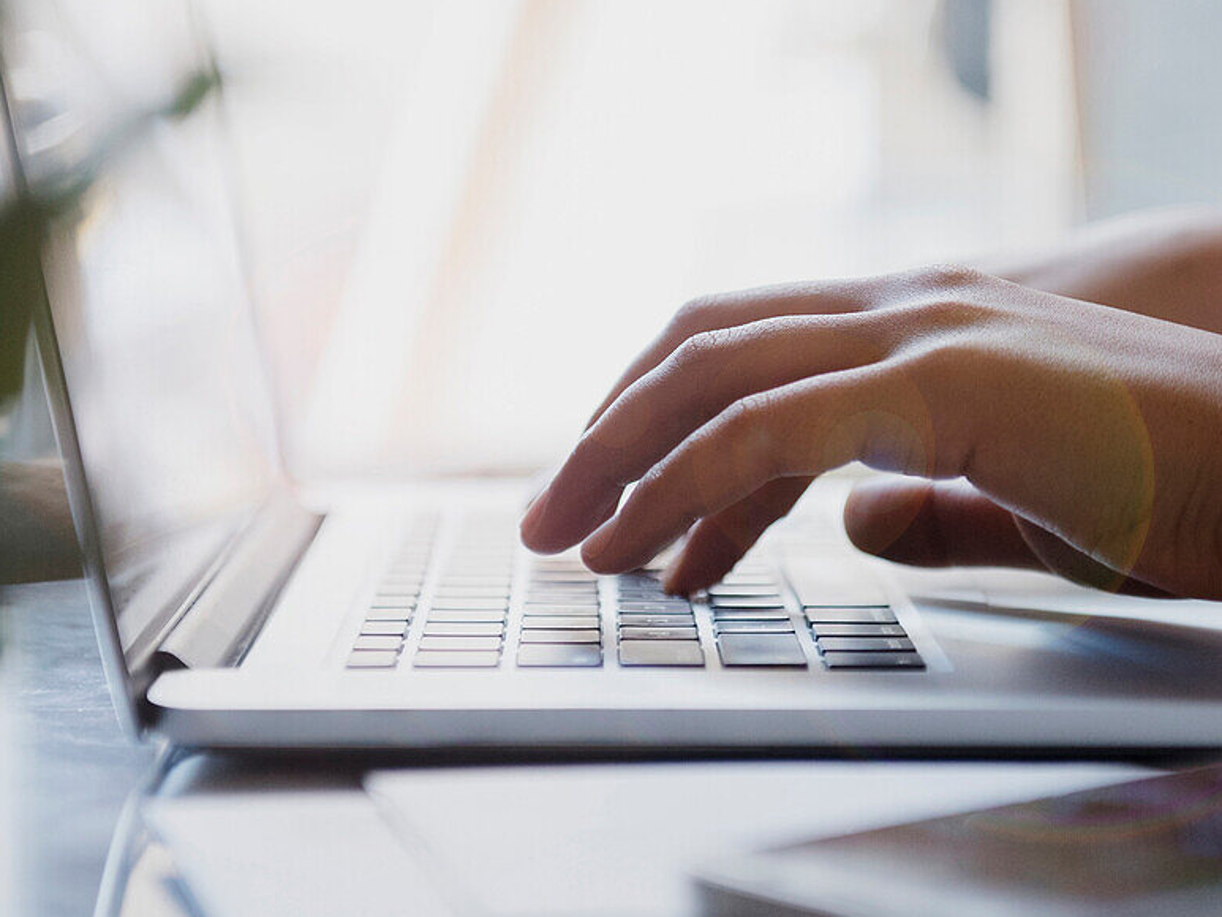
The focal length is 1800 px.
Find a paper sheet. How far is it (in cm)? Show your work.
Position in the image: (658, 830)
Edge pixels: (422, 856), (1139, 773)
Size in pixels = √((1139 − 422)² + (856 − 773)²) = 722 px
Physical size ≈ 11.2 cm
Distance = focal length × physical size ÷ size in pixels = 1800 × 11.2 ÷ 722 = 27.9 cm
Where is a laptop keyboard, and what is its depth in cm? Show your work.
Position in the image: (611, 617)
Edge pixels: (370, 601), (908, 637)
Size in pixels = √((908 − 370)² + (637 − 601)²) = 539 px
Physical size ≈ 11.1 cm
Distance = focal length × physical size ÷ size in pixels = 1800 × 11.1 ÷ 539 = 37.1 cm
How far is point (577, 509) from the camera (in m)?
0.384
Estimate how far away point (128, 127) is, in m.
0.215
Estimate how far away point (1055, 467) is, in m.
0.342
